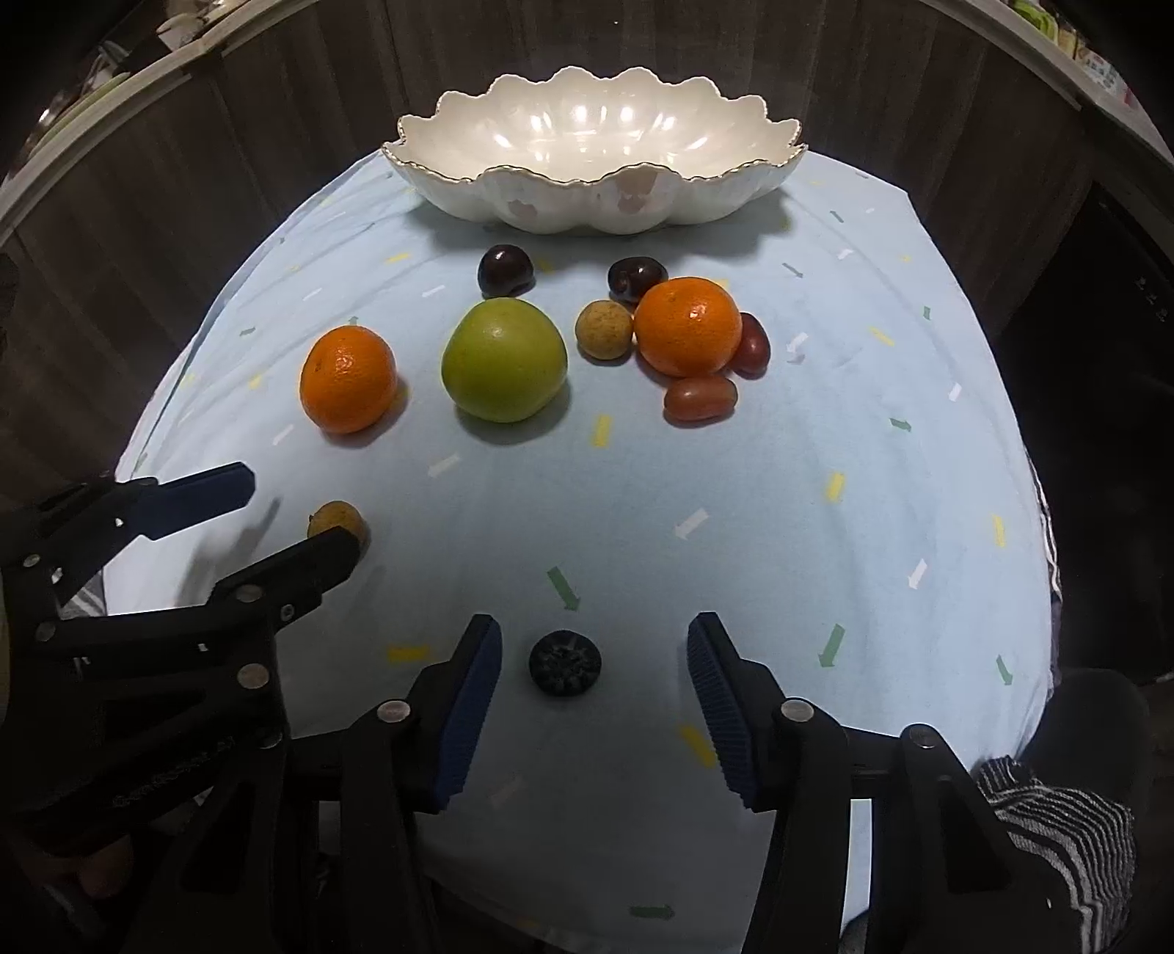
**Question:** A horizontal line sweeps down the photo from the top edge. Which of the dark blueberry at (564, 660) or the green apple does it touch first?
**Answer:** the green apple

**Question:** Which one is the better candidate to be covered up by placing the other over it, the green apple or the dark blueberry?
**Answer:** the dark blueberry

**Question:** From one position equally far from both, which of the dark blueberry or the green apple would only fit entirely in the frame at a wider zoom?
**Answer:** the green apple

